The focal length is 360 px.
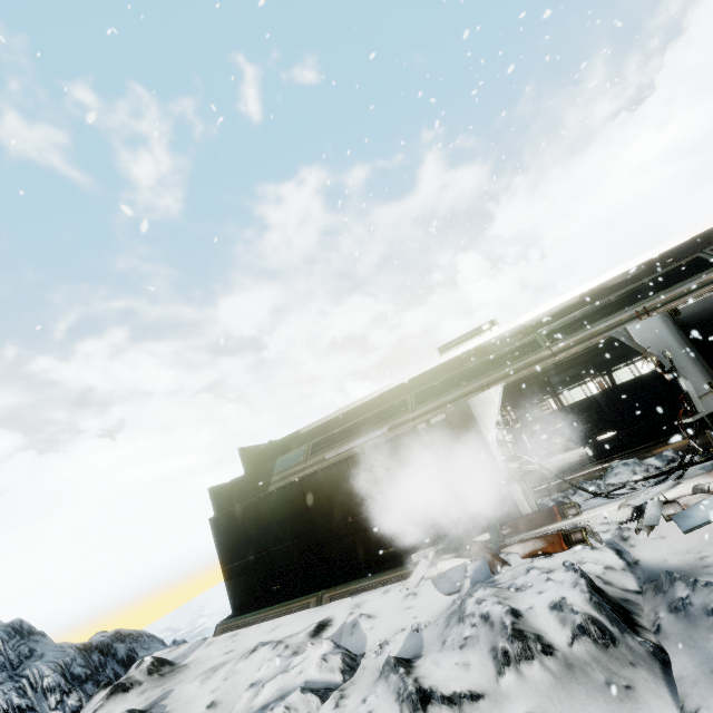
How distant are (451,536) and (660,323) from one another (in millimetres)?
5942

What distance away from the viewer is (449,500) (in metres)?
8.41

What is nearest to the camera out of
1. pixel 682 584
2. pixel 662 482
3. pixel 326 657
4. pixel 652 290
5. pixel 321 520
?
pixel 682 584

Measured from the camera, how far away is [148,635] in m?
12.7

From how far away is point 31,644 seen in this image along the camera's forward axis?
9.45m

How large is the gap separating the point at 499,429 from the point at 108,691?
9.89 m

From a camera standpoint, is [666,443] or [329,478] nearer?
[329,478]

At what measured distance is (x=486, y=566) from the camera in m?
6.31

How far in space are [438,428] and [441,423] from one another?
14cm

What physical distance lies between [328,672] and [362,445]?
5.03 m

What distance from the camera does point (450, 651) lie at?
4328 millimetres

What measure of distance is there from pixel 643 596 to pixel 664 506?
172 cm

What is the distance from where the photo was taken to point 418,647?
5.12 m

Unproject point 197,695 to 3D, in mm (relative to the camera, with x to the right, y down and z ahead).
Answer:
(-2875, 6144, 6457)

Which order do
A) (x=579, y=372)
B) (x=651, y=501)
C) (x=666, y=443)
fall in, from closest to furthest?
(x=651, y=501), (x=666, y=443), (x=579, y=372)

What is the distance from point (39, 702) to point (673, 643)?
12.1 m

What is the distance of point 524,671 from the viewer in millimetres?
3770

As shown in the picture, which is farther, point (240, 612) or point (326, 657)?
point (240, 612)

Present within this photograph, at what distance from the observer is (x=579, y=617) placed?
3875 millimetres

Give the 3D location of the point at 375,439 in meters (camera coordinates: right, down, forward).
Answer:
(0.52, 2.20, 9.45)

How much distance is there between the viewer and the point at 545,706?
346 cm

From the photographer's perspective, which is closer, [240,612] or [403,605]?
[403,605]

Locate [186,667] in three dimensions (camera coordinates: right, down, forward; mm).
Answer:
(-3792, 6950, 7957)
